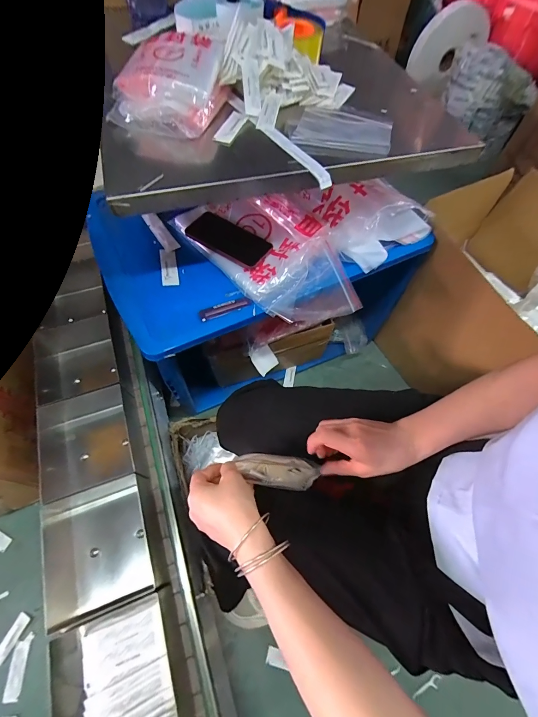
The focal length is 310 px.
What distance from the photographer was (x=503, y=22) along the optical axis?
1.676 m

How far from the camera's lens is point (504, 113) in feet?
4.634

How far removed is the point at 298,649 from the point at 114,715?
26.5cm

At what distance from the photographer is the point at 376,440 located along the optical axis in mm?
371

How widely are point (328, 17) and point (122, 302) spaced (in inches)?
33.55

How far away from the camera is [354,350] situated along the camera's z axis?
932 mm

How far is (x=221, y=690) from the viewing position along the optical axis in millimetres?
511

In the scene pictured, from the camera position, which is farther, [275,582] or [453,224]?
[453,224]

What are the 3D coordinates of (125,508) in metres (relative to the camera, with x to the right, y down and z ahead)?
(-0.234, 0.245, 0.507)

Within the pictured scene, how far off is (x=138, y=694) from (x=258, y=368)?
570 mm

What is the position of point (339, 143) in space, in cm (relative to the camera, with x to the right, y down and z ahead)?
(11.0, -33.4, 48.2)

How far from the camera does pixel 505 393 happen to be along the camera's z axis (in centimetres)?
36.0

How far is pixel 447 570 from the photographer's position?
34.6cm

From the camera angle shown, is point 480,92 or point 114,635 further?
point 480,92

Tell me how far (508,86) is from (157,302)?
68.36 inches

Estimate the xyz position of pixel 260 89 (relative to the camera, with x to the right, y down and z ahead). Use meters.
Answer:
(-0.015, -0.453, 0.522)

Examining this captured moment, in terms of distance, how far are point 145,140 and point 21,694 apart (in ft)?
3.509

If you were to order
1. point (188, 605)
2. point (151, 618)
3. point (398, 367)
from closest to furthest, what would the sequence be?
1. point (151, 618)
2. point (188, 605)
3. point (398, 367)

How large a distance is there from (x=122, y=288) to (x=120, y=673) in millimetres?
544

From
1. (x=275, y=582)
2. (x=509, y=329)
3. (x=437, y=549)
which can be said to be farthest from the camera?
(x=509, y=329)

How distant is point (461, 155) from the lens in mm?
514

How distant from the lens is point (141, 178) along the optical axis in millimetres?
555

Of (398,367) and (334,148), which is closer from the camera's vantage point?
(334,148)
